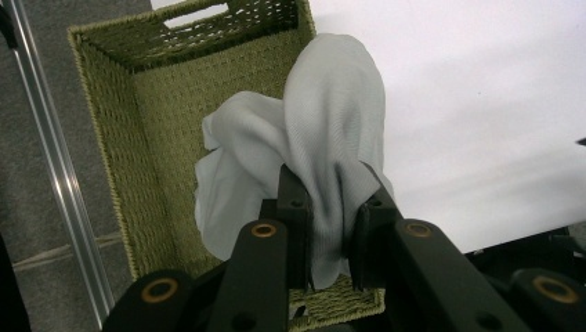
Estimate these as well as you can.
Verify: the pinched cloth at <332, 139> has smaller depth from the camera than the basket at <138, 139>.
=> Yes.
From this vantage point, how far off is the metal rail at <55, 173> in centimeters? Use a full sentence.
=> From the viewpoint of this photo, the metal rail at <55, 173> is 106.7 centimeters away.
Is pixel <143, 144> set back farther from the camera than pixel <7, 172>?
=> No.
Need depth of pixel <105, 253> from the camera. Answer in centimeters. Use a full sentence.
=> Pixel <105, 253> appears at a camera distance of 109.1 centimeters.
